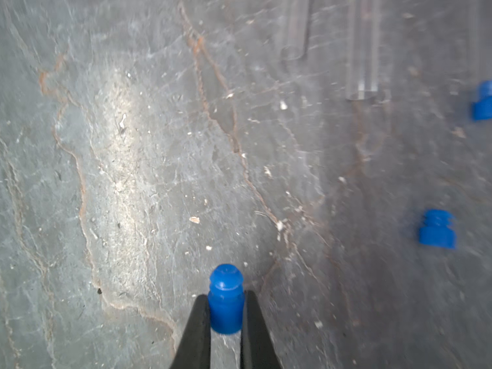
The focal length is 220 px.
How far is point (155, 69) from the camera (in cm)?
14.2
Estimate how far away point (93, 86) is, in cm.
14.2
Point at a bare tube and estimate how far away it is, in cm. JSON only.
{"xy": [300, 22], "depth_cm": 14.0}
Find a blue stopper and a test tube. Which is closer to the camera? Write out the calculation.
Blue stopper: at (225, 297), depth ~ 8.7 cm
Test tube: at (363, 57), depth ~ 14.0 cm
Compare the depths: 8.7 < 14.0
Closer to the camera: blue stopper
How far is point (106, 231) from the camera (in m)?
0.142
